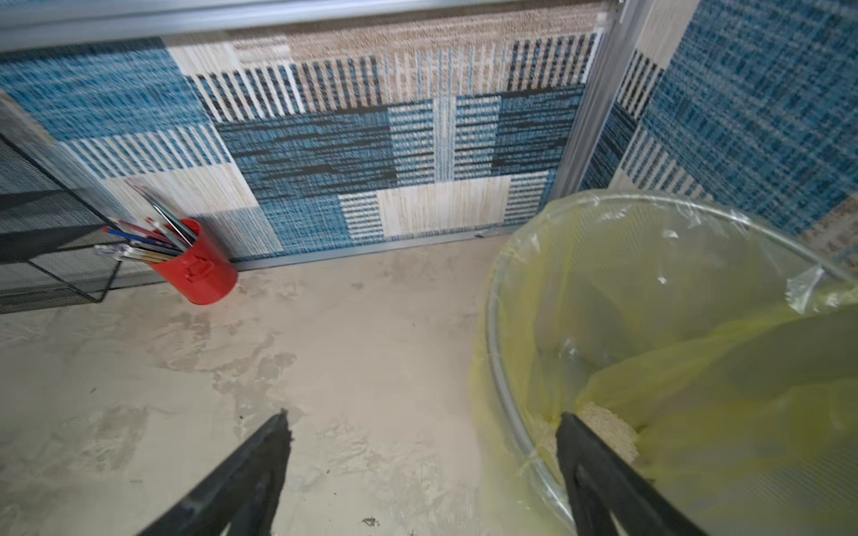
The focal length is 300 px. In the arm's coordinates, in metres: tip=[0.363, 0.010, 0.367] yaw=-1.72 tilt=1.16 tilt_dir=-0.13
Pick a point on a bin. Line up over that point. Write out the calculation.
Bin: pixel (494, 335)
Spot straight below the gripper: (438, 510)
Error right in the image ≈ 0.039 m
Error up in the image ≈ 0.070 m
Image right, in the arm's axes = (cos(yaw), sin(yaw)) = (cos(-1.72), sin(-1.72)) = (-0.149, -0.989)
Image up, in the arm's axes = (-sin(yaw), cos(yaw)) = (0.989, -0.149)
Move = error right × image right + error up × image up = 0.039 × (-0.149, -0.989) + 0.070 × (0.989, -0.149) = (0.063, -0.049) m
Target = tip + move = (0.363, 0.010) + (0.063, -0.049) = (0.426, -0.039) m
Distance to move = √(0.063² + (-0.049)²) = 0.080 m
Lined up already (within 0.02 m)? 0.080 ≥ 0.02, so no
